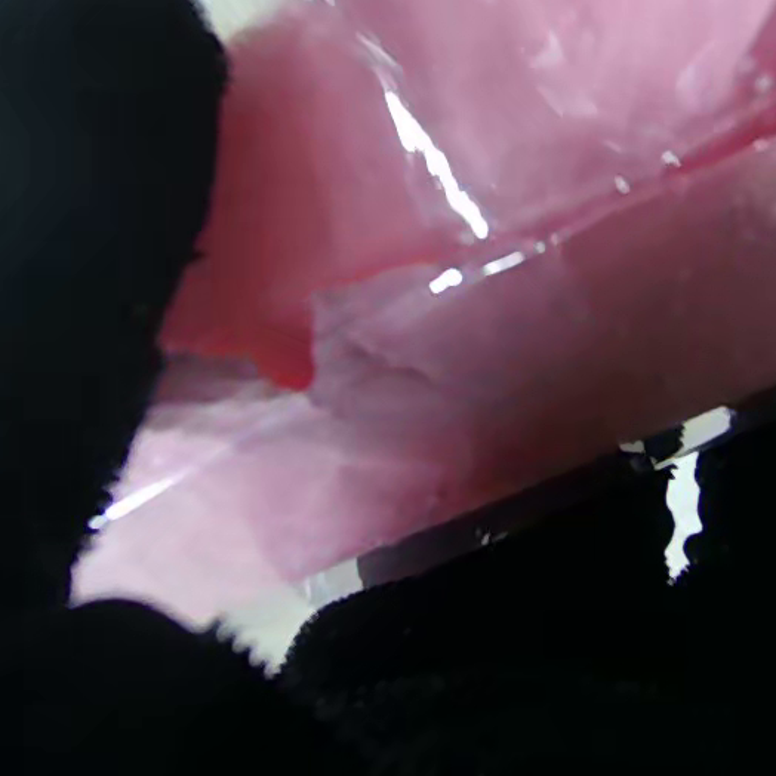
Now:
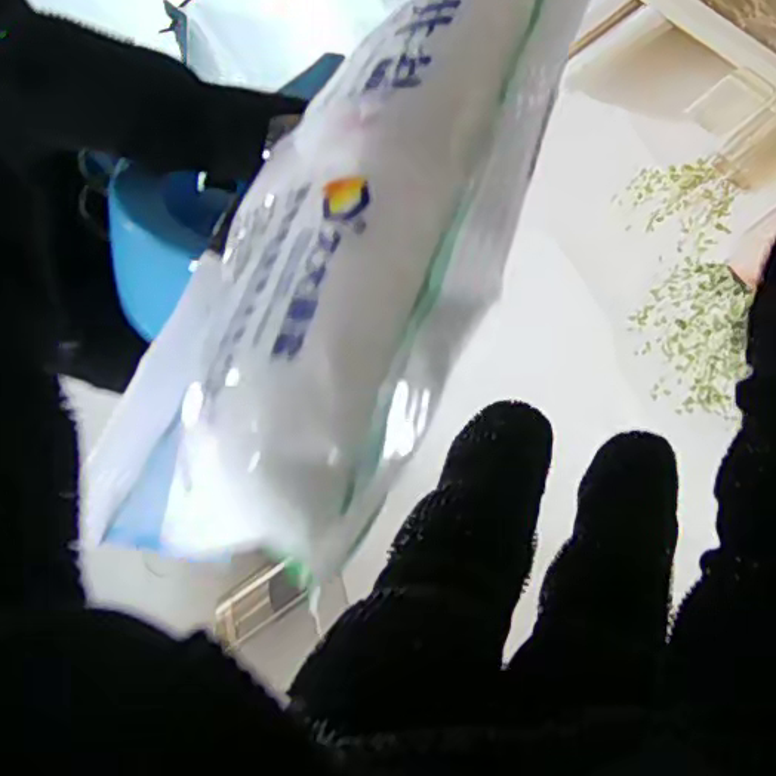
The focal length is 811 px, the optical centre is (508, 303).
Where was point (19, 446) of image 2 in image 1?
on the gripper
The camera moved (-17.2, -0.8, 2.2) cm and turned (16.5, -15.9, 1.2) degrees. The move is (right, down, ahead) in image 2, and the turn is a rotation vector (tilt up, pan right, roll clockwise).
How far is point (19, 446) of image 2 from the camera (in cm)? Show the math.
Same point in image 1: it moves with the camera, so can't triangulate
Estimated depth ≈ 6.0 cm
